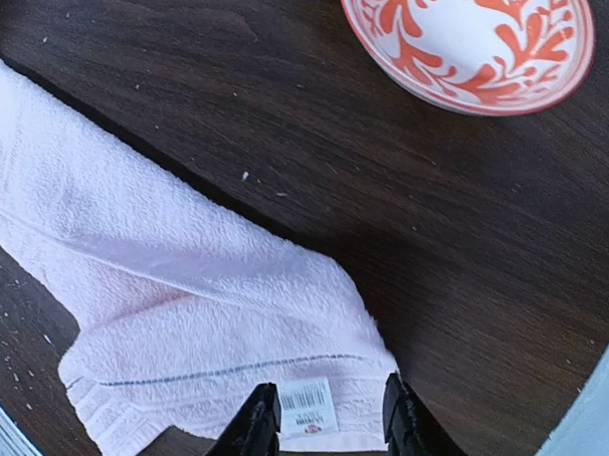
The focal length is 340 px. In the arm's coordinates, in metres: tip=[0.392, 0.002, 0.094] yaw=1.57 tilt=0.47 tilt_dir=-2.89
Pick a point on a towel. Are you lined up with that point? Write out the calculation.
Towel: at (197, 306)
Where the gripper would land: (350, 332)
Gap right in the picture ≈ -0.086 m
Gap up in the picture ≈ 0.009 m
Picture right, in the arm's axes = (cos(yaw), sin(yaw)) = (cos(1.57), sin(1.57)) = (0.001, 1.000)
Picture up, in the arm's axes = (-sin(yaw), cos(yaw)) = (-1.000, 0.001)
Move = gap right × picture right + gap up × picture up = -0.086 × (0.001, 1.000) + 0.009 × (-1.000, 0.001) = (-0.009, -0.086) m
Target = tip + move = (0.392, 0.002) + (-0.009, -0.086) = (0.383, -0.084) m
Distance to move = √((-0.009)² + (-0.086)²) = 0.086 m
Lined up (within 0.02 m)? 0.086 ≥ 0.02, so no
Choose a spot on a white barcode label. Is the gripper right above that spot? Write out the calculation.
White barcode label: at (305, 399)
Where the gripper would land: (350, 332)
Gap right in the picture ≈ -0.026 m
Gap up in the picture ≈ -0.045 m
Picture right, in the arm's axes = (cos(yaw), sin(yaw)) = (cos(1.57), sin(1.57)) = (0.001, 1.000)
Picture up, in the arm's axes = (-sin(yaw), cos(yaw)) = (-1.000, 0.001)
Move = gap right × picture right + gap up × picture up = -0.026 × (0.001, 1.000) + (-0.045) × (-1.000, 0.001) = (0.045, -0.026) m
Target = tip + move = (0.392, 0.002) + (0.045, -0.026) = (0.437, -0.024) m
Distance to move = √(0.045² + (-0.026)²) = 0.052 m
Lined up (within 0.02 m)? 0.052 ≥ 0.02, so no
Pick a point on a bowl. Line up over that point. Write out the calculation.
Bowl: at (474, 45)
Where the gripper would land: (350, 332)
Gap right in the picture ≈ 0.072 m
Gap up in the picture ≈ 0.146 m
Picture right, in the arm's axes = (cos(yaw), sin(yaw)) = (cos(1.57), sin(1.57)) = (0.001, 1.000)
Picture up, in the arm's axes = (-sin(yaw), cos(yaw)) = (-1.000, 0.001)
Move = gap right × picture right + gap up × picture up = 0.072 × (0.001, 1.000) + 0.146 × (-1.000, 0.001) = (-0.146, 0.072) m
Target = tip + move = (0.392, 0.002) + (-0.146, 0.072) = (0.246, 0.074) m
Distance to move = √((-0.146)² + 0.072²) = 0.163 m
Lined up before moving (within 0.02 m)? 0.163 ≥ 0.02, so no
